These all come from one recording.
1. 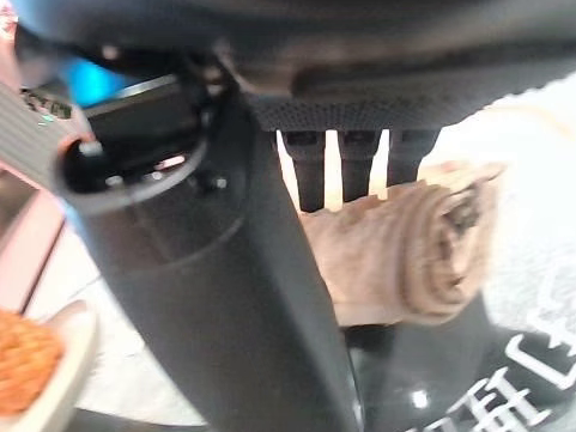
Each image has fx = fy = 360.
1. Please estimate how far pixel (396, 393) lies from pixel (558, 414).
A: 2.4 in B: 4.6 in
A
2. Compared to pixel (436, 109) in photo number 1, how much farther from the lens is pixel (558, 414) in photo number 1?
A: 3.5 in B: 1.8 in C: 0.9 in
B
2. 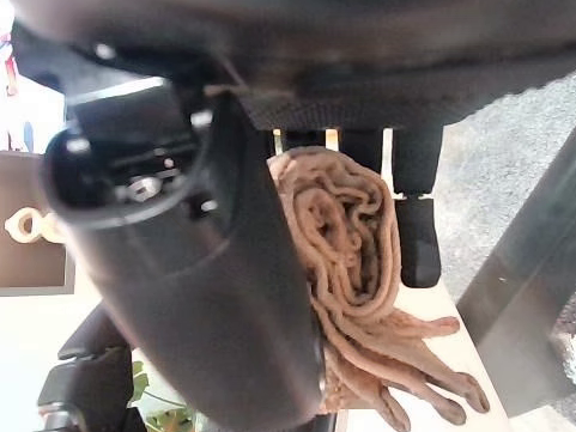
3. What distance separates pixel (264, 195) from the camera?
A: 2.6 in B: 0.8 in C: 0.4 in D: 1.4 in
A
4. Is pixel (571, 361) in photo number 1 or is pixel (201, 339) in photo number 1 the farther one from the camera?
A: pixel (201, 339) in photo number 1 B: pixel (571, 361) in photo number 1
B
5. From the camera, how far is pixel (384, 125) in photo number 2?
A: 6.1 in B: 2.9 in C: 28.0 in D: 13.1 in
B
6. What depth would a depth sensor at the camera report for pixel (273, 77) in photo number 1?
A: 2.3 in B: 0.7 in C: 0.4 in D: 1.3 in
A
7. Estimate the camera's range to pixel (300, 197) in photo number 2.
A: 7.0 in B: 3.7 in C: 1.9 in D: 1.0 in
B
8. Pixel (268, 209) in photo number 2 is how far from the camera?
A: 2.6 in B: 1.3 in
A
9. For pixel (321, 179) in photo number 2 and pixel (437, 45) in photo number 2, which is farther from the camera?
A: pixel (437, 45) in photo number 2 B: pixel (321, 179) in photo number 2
B
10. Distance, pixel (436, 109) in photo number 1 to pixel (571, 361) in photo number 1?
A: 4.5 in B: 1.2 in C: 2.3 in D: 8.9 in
A
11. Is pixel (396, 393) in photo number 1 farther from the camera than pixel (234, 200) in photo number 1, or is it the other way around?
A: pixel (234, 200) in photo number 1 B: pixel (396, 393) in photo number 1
B
